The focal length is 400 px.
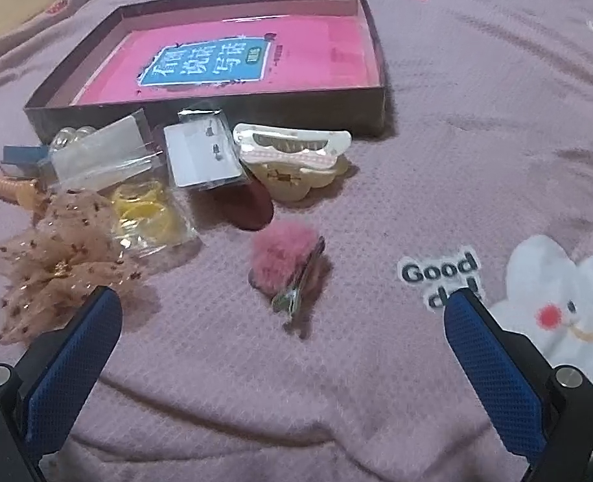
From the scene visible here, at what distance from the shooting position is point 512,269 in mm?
208

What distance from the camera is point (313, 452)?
0.178 metres

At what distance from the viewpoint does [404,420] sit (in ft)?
0.580

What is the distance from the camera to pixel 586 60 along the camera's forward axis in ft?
1.049

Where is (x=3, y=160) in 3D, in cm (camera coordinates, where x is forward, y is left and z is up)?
(25.6, 23.9, 5.6)

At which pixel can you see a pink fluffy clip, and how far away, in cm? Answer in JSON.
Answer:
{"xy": [288, 262], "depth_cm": 19.7}

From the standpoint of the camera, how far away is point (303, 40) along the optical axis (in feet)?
1.207

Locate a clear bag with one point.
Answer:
(145, 213)

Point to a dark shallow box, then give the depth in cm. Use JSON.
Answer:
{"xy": [372, 109], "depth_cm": 26.4}

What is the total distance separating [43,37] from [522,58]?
0.605 metres

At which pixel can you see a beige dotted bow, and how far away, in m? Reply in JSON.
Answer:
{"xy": [61, 268], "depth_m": 0.205}

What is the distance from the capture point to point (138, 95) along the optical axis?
0.331m

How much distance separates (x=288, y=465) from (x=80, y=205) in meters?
0.187

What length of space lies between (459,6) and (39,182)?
492 millimetres

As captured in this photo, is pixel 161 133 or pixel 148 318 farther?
pixel 161 133

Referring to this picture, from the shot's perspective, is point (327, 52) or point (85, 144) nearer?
point (85, 144)

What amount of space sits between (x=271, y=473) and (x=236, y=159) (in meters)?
0.179

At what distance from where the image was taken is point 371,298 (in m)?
0.209

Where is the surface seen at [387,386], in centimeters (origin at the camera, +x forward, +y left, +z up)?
(18.5, -4.5, -7.3)

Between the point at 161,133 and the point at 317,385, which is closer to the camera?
the point at 317,385

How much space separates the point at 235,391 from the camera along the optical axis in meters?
0.185
